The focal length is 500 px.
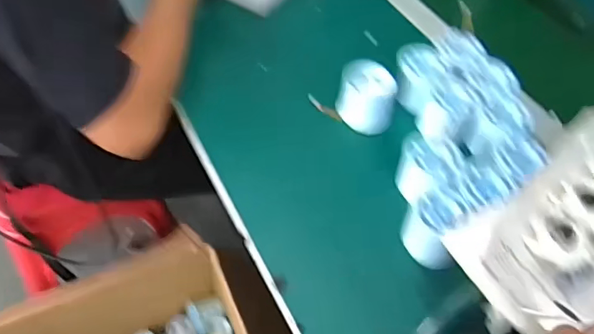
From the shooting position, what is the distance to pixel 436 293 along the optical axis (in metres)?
0.450

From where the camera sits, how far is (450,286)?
1.448 feet

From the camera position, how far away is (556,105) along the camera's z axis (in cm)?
85.9

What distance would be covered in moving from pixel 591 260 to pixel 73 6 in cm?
48.0

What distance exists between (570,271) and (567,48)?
595 millimetres

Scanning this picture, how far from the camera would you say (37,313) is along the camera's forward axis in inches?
30.87

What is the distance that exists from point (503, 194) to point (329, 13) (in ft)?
1.200

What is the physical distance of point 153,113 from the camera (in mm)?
570

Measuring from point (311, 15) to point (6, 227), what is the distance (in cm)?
60.8

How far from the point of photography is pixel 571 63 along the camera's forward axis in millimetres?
829

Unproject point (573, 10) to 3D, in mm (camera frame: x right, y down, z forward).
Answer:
(460, -261, 834)

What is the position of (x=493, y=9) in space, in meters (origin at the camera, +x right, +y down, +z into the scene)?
(0.410, -0.330, 1.045)

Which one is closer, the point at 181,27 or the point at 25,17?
the point at 25,17

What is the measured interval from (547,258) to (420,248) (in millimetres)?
118

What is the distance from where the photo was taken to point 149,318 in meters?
0.870

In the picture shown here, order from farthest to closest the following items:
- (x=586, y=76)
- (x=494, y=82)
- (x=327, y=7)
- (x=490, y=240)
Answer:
(x=586, y=76) → (x=327, y=7) → (x=494, y=82) → (x=490, y=240)

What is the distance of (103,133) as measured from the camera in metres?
0.537

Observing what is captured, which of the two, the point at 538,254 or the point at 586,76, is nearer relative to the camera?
the point at 538,254

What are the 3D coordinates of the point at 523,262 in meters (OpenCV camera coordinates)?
(0.172, 0.072, 0.379)

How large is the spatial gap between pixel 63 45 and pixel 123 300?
0.500 metres

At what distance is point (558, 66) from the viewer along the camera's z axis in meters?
0.861

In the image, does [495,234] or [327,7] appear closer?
[495,234]

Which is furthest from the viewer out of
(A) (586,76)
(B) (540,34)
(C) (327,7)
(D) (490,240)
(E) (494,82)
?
(B) (540,34)
